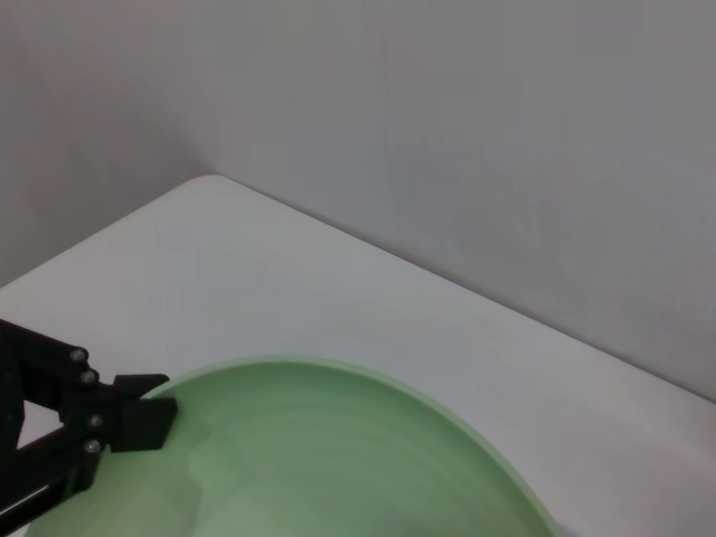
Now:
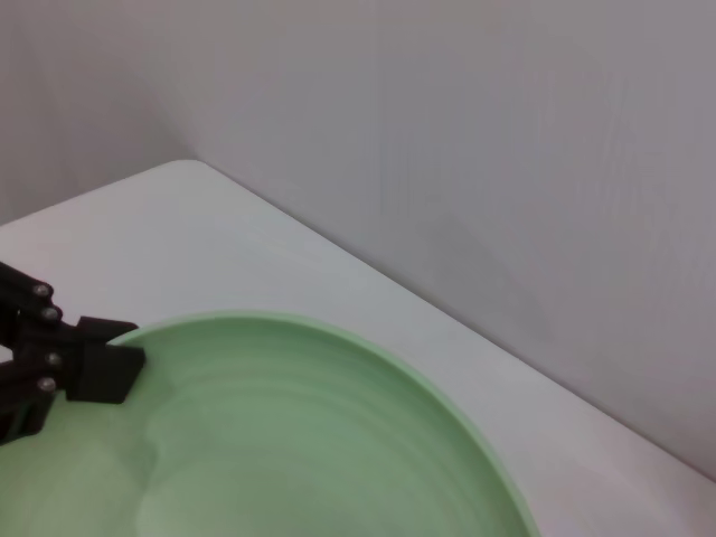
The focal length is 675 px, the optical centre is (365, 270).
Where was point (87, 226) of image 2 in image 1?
[119, 254]
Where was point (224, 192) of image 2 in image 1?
[243, 203]
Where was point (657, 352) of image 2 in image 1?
[681, 303]
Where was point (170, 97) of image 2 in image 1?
[179, 118]
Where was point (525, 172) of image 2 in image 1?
[524, 145]
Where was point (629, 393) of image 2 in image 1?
[661, 346]
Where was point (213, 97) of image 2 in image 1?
[218, 113]
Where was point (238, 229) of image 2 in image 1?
[261, 237]
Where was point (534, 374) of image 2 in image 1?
[565, 339]
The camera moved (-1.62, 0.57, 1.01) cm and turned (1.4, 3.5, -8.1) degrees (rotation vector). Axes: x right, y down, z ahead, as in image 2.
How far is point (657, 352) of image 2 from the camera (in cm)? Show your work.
Same point in image 1: (681, 303)
Lens distortion: small
With the camera's turn undone = (681, 303) rotated by (-1.4, -3.5, 8.1) degrees = (624, 359)
Parallax in x = 624 - 657 = -33 px
Pixels from centre = 624 - 365 = 259 px
Depth = (focal length * move right - pixels from centre * move ahead) / parallax = (675 * (-1.62) - 259 * 1.01) / (-33) = (-1093.5 - 261.59) / (-33) = -1355.09 / (-33) = 41.1 cm
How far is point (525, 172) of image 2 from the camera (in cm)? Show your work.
Same point in image 1: (524, 145)
Lens distortion: small
With the camera's turn undone = (524, 145) rotated by (-1.4, -3.5, 8.1) degrees = (495, 184)
Parallax in x = 495 - 525 = -30 px
Pixels from centre = 495 - 365 = 130 px
Depth = (focal length * move right - pixels from centre * move ahead) / parallax = (675 * (-1.62) - 130 * 1.01) / (-30) = (-1093.5 - 131.3) / (-30) = -1224.8 / (-30) = 40.8 cm
